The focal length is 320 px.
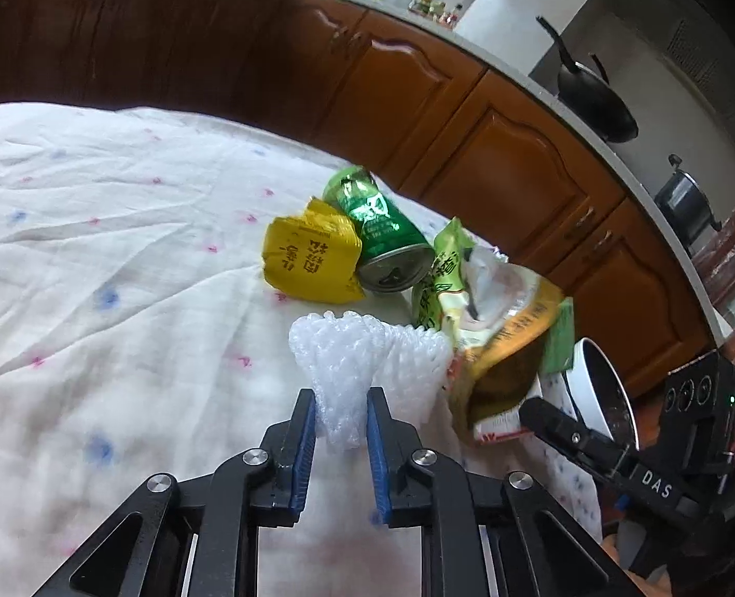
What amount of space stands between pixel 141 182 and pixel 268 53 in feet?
4.06

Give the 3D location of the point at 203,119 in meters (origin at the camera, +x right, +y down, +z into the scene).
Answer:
(-0.231, -0.267, 0.368)

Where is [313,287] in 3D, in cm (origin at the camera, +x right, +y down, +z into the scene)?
(-3.0, -0.6, 17.7)

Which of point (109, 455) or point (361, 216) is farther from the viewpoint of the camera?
point (361, 216)

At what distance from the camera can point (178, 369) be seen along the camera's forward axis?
0.386ft

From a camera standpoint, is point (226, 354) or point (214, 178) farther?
point (214, 178)

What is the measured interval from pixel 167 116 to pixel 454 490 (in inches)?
19.80

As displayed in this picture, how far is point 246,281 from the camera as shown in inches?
6.56

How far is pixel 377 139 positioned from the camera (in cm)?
86.9

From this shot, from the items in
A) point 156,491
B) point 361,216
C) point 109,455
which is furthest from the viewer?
point 361,216

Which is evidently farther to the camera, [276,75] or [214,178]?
[276,75]

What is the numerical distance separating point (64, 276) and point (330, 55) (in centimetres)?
109.2

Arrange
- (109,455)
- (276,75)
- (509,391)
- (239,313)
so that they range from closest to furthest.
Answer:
(109,455), (509,391), (239,313), (276,75)

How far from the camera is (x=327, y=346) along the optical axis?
0.435 ft

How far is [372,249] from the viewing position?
0.579 feet

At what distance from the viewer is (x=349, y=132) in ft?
3.00

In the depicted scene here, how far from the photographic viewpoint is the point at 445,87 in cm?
69.7

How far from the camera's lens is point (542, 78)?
77.3 cm

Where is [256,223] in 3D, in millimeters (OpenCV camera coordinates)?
(-73, -50, 199)

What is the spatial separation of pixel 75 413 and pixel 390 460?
120 millimetres

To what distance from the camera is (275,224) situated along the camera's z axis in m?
0.15

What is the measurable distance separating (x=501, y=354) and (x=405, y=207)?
253mm

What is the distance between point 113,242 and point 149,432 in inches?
4.15
